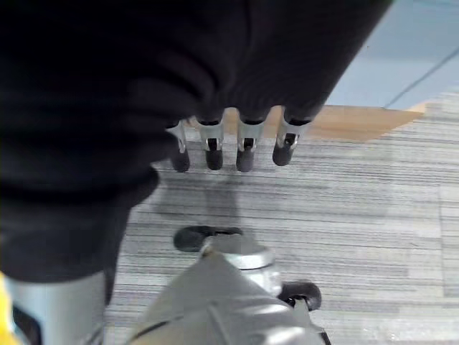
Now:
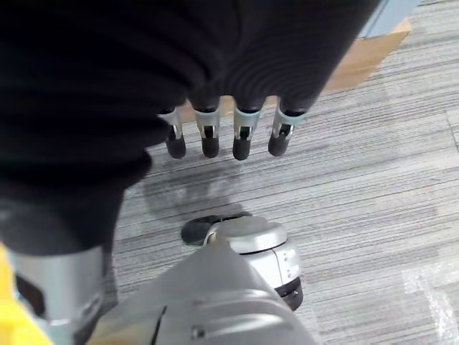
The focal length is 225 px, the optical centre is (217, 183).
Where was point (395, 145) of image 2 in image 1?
[386, 204]
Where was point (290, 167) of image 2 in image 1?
[288, 198]
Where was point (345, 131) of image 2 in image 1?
[345, 178]
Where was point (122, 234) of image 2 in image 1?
hidden
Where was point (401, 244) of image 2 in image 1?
[368, 294]
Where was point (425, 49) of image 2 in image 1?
[437, 124]
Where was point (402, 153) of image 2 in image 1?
[391, 212]
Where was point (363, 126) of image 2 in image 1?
[363, 179]
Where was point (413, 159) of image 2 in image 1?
[399, 220]
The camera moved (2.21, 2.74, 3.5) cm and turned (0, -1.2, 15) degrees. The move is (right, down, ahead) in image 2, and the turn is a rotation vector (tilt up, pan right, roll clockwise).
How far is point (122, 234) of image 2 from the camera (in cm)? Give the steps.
Match in image 1: hidden, so can't triangulate
Depth by eye ≈ 57.7 cm
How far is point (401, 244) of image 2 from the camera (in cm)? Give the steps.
Match in image 1: (368, 294)
Lens distortion: small
Without the rotation = (368, 294) rotated by (0, 1.2, -15) degrees = (399, 252)
Parallax in y = 252 − 244 = 8 px, too small to triangulate
Depth by eye ≈ 54.5 cm
